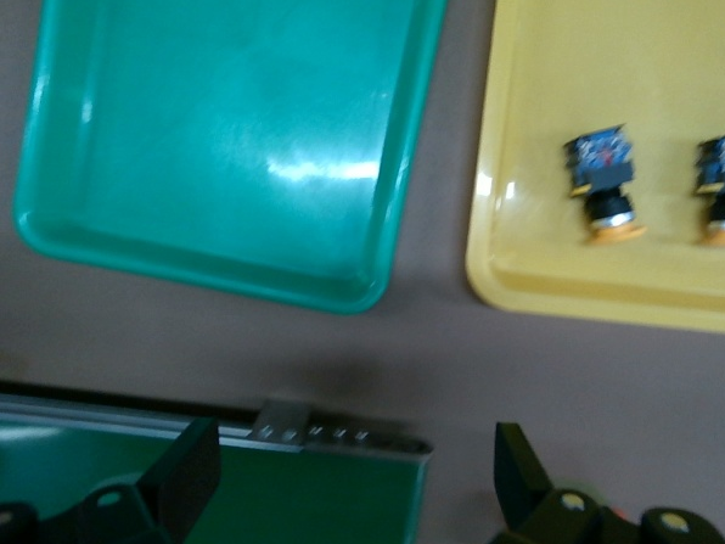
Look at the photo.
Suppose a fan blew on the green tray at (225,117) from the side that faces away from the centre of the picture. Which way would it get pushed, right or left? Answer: right
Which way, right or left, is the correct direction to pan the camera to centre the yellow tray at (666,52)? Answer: right
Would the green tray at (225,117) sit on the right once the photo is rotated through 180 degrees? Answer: yes
